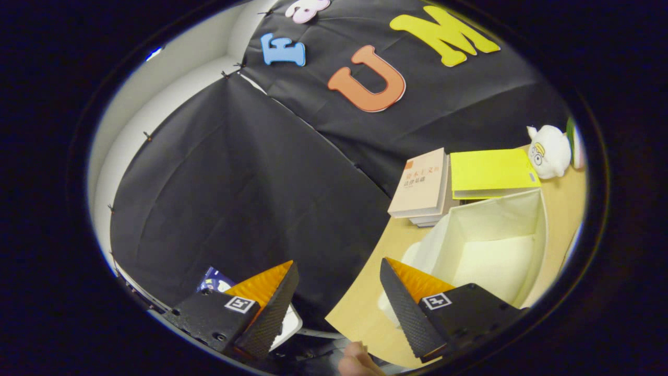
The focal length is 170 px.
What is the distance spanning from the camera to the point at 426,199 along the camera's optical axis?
1.326 feet

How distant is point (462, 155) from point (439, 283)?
1.652 ft

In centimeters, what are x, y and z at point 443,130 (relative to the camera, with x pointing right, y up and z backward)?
(41.0, 28.0, -52.3)

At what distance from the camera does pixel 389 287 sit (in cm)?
10.8

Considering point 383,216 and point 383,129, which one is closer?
point 383,129

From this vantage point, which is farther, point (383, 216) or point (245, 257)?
point (383, 216)

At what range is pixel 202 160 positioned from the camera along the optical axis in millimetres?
630

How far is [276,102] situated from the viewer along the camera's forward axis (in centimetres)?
75.4

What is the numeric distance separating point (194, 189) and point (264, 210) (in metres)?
0.41

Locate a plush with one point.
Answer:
(548,151)

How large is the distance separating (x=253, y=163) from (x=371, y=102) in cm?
62.8

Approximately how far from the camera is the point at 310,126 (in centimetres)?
82.7

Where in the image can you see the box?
(490, 245)

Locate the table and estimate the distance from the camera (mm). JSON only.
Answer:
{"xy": [360, 308], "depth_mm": 379}

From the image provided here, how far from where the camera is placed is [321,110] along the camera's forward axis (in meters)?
0.74

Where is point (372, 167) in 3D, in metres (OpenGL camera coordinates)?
(0.176, 0.149, -0.852)

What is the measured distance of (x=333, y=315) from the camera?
41.1cm

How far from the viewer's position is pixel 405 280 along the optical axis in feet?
0.31

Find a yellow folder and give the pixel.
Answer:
(490, 169)

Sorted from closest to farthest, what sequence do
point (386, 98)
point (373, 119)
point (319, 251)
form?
point (386, 98) < point (373, 119) < point (319, 251)

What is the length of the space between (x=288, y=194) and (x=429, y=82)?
32.57 inches
